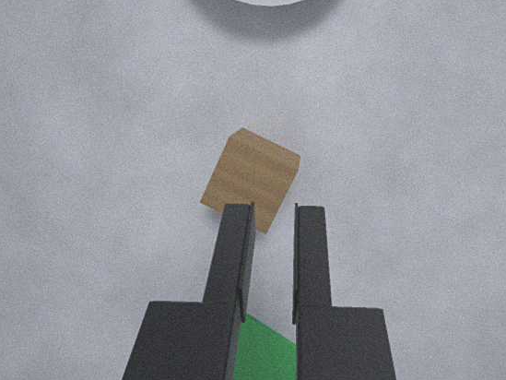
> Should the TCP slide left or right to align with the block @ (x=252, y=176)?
left
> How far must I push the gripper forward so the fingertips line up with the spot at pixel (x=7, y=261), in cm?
9.1 cm
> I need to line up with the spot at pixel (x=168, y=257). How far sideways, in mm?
81 mm to the left
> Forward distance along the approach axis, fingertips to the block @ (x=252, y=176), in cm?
7.8 cm
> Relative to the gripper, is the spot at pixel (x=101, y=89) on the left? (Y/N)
Y
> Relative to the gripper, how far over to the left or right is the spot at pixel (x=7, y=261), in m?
0.200 m to the left
